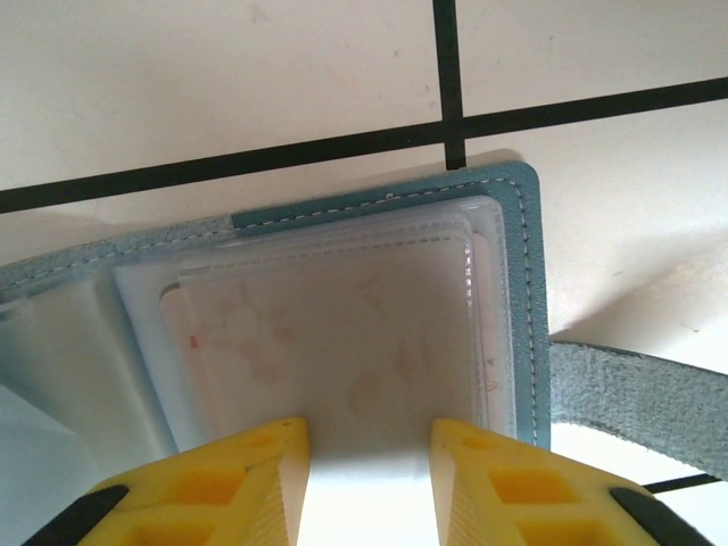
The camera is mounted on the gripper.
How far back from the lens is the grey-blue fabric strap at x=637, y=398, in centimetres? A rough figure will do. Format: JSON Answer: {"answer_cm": 10}
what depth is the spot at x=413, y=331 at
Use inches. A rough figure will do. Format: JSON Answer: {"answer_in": 3}
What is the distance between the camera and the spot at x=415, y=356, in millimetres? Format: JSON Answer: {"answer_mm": 90}
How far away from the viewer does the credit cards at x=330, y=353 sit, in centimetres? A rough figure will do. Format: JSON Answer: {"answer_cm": 9}
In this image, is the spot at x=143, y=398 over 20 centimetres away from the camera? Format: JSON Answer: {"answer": false}
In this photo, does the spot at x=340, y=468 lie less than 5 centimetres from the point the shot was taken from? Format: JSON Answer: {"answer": false}
